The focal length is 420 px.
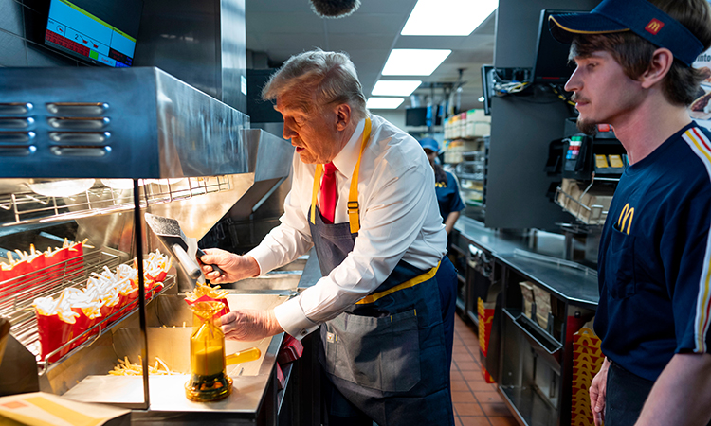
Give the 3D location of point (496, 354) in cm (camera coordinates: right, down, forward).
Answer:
(101, 102, 302)

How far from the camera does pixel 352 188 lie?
1.40 metres

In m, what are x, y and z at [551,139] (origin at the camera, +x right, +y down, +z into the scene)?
(1.52, -0.57, 3.26)

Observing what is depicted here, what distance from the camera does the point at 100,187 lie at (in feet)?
3.80

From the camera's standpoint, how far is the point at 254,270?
5.20ft

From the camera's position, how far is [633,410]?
1053mm

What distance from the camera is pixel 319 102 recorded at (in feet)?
4.24

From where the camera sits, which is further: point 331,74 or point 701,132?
point 331,74

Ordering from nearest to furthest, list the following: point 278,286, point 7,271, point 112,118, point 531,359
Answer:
point 112,118
point 7,271
point 278,286
point 531,359

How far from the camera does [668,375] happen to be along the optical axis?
0.83m

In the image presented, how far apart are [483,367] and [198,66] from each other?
3.13m

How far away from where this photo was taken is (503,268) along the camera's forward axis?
2973mm

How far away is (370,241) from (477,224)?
413 centimetres

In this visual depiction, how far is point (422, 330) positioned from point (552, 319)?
1.31 m

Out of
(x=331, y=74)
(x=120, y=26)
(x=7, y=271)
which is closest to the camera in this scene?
(x=7, y=271)

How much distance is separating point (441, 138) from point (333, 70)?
30.0 feet

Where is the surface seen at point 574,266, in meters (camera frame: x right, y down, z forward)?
(1.46, 0.36, 2.81)

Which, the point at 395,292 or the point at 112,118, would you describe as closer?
the point at 112,118

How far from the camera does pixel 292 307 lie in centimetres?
122

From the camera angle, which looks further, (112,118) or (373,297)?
(373,297)

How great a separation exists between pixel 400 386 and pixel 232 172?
87 centimetres

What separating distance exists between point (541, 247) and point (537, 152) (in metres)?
0.83

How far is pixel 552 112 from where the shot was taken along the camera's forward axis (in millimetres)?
3207
